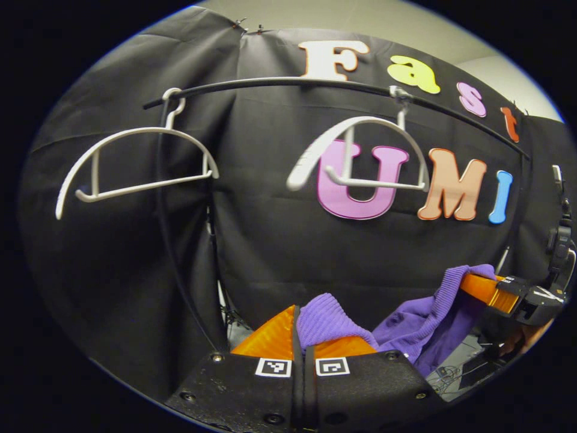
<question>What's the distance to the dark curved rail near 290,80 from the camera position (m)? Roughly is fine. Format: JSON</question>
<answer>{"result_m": 0.21}</answer>
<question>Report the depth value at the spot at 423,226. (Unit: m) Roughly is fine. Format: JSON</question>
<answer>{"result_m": 0.57}</answer>
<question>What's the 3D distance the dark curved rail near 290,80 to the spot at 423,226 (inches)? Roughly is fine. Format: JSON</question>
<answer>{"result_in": 26}</answer>
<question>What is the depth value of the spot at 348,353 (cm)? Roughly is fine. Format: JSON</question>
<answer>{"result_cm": 7}</answer>
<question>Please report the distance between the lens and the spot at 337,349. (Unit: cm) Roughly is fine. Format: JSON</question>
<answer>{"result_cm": 8}</answer>
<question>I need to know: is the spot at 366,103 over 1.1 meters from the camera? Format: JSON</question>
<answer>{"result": false}</answer>
